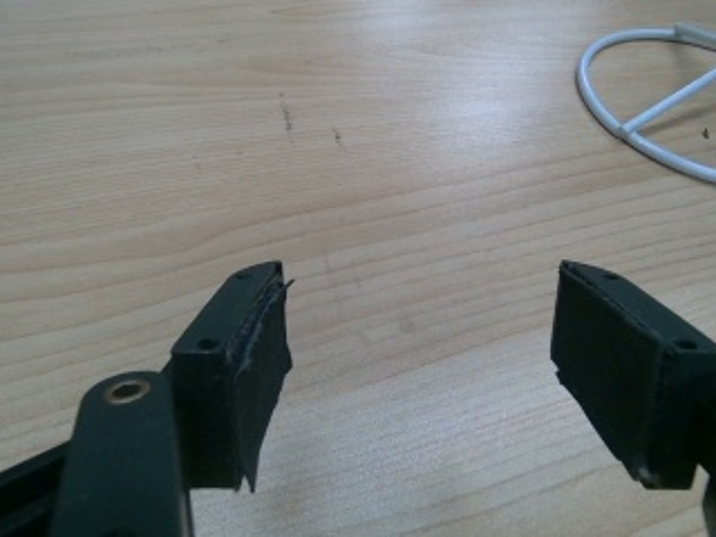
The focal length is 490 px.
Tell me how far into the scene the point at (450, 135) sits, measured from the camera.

Approximately 8.9 inches.

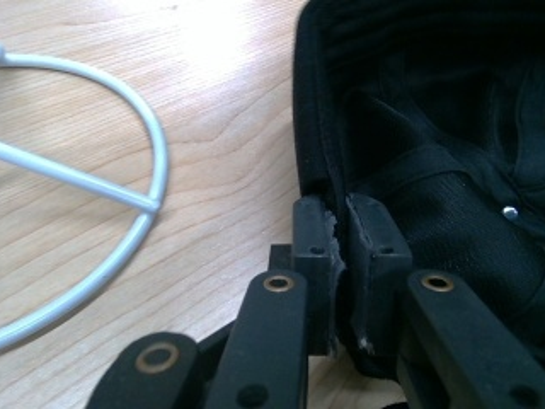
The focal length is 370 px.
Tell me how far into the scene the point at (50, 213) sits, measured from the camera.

Approximately 5.4 inches.

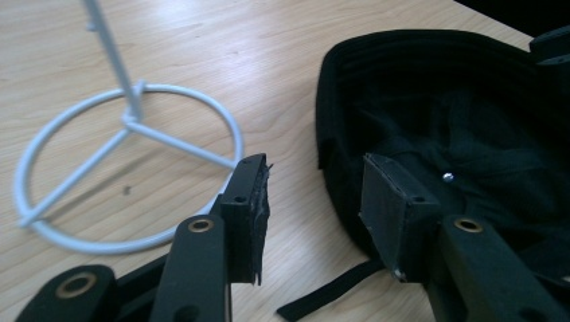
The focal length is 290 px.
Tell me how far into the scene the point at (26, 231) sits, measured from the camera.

Approximately 6.1 inches.

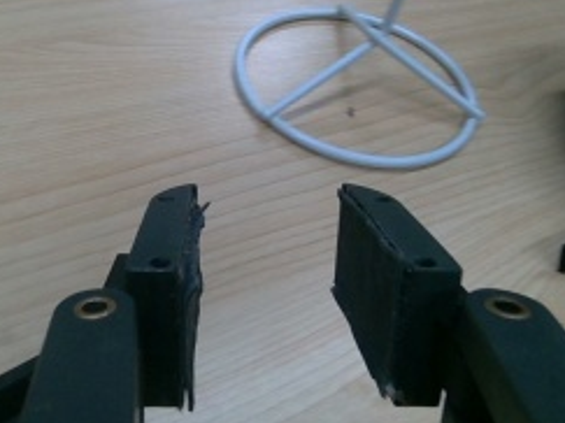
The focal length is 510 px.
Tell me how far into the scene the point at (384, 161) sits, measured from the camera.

Approximately 9.7 inches.

